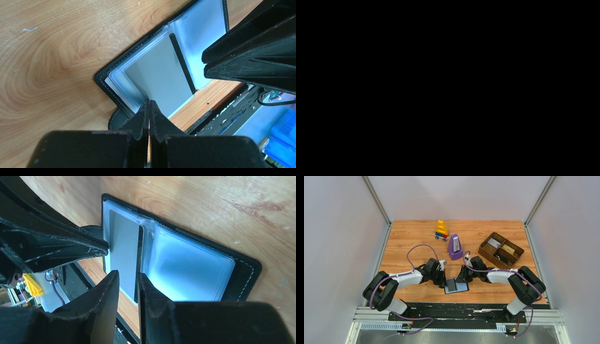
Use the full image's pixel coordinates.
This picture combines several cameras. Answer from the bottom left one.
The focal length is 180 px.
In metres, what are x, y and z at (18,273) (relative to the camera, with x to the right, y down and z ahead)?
(-0.128, 0.014, 0.172)

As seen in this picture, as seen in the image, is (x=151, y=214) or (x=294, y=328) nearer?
(x=294, y=328)

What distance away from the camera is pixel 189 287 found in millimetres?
139

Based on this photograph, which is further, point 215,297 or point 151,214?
point 151,214

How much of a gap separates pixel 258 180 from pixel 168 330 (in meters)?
0.09

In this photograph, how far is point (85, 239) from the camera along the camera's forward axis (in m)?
0.17

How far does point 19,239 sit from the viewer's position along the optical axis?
0.15 metres

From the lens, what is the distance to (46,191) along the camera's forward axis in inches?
12.29

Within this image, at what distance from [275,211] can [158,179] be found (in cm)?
7.8

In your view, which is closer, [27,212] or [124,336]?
[27,212]

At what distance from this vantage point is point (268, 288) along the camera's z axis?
10.7cm

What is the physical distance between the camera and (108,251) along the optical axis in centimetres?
20.6

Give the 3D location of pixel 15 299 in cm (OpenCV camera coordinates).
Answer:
(-297.4, 89.1, 389.7)

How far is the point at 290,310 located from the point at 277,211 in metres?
0.05

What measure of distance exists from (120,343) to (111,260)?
0.512 feet

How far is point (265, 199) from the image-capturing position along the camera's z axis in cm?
9.4

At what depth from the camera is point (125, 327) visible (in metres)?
0.28
